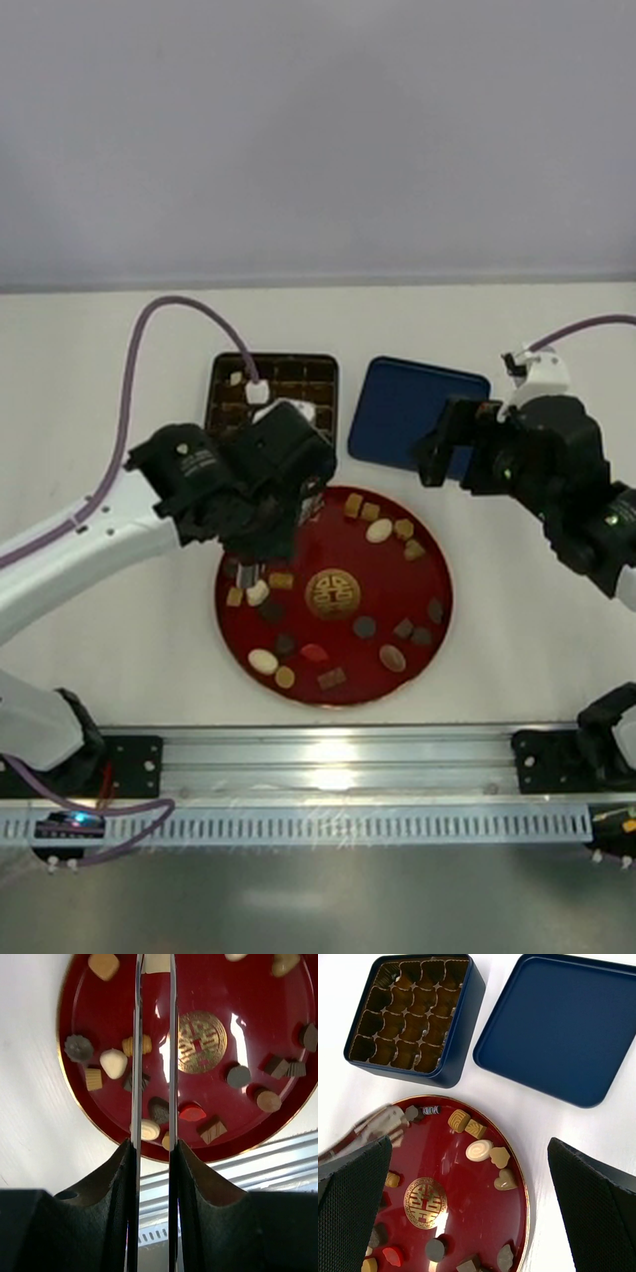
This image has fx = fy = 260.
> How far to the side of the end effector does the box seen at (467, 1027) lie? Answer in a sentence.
The side offset from the fingertips to the box seen at (467, 1027) works out to 0.007 m left.
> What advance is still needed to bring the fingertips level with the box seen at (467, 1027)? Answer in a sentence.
Ignoring sideways offset, the box seen at (467, 1027) is ahead of the fingertips along the gripper's pointing direction by 0.251 m.
